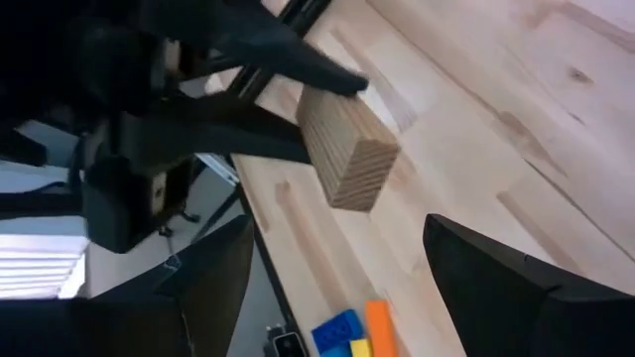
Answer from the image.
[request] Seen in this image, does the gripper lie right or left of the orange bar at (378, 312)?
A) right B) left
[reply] B)
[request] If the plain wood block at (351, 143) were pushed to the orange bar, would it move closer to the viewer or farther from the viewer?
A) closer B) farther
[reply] B)
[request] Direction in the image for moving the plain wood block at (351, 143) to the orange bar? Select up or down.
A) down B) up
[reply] A)
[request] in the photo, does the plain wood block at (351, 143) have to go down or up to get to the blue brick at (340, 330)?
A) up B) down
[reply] B)
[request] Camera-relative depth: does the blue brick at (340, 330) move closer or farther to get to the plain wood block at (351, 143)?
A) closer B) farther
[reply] A)
